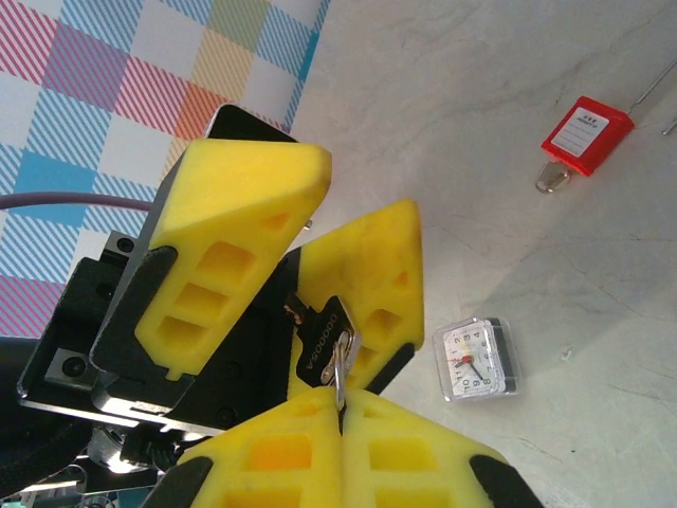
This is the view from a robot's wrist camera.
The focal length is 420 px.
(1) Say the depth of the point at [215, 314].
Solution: Roughly 96 mm from the viewpoint.
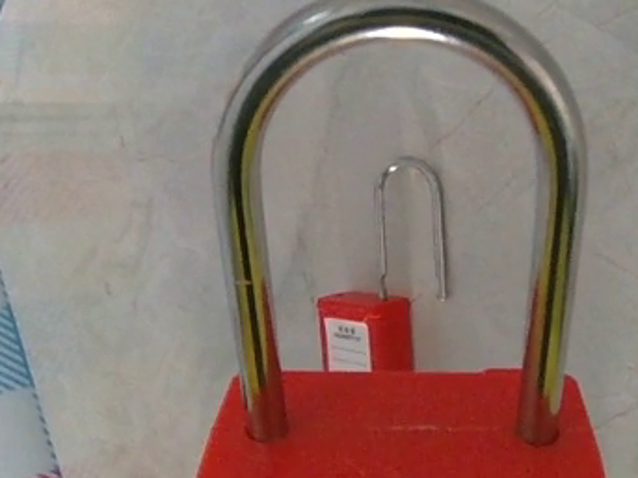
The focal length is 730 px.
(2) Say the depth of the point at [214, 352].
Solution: Roughly 437 mm from the viewpoint.
